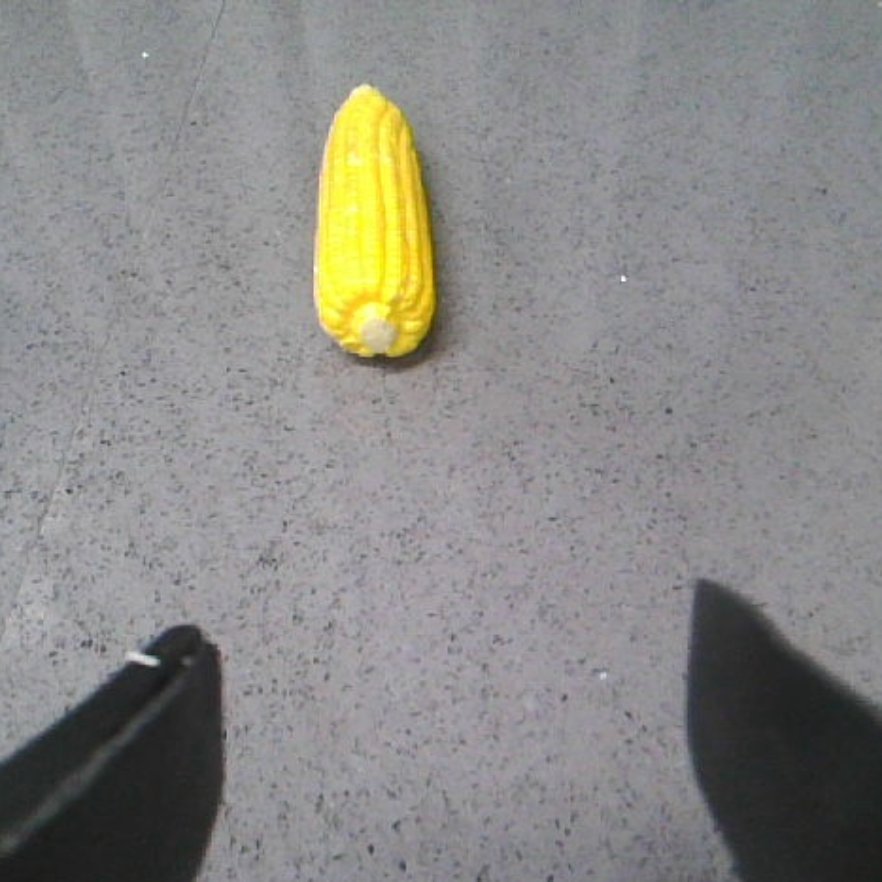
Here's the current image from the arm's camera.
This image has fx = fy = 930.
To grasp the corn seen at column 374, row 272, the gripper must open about 4.6 cm.
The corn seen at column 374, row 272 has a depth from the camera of 36.5 cm.
